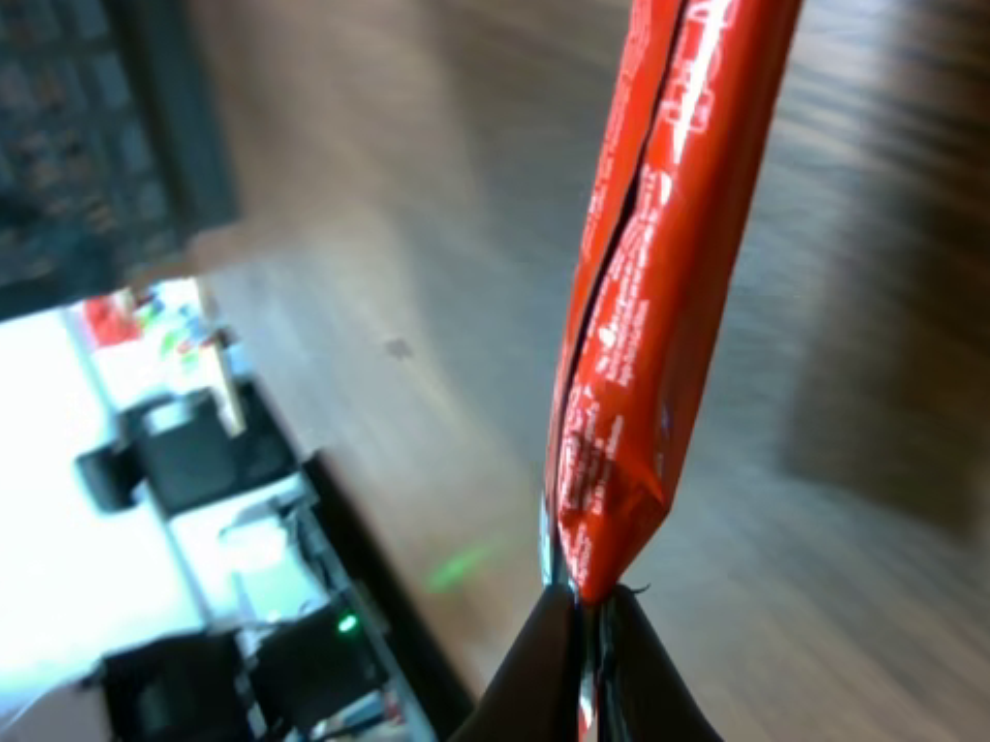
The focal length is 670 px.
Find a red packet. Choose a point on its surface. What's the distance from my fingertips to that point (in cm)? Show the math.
Where the fingertips would meet: pixel (587, 615), depth ≈ 9.5 cm
Red packet: pixel (707, 42), depth ≈ 6.1 cm
Ahead = object depth − fingertip depth = 6.1 − 9.5 = -3.4 cm
Right of the fingertips ≈ 1.1 cm
Down from the fingertips ≈ -6.5 cm
Straight-line distance = √(ahead² + right² + down²) = √((-3.4)² + 1.1² + (-6.5)²) = 7.4 cm
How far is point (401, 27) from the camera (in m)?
0.183
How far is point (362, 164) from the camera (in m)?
0.239
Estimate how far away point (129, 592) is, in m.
2.696
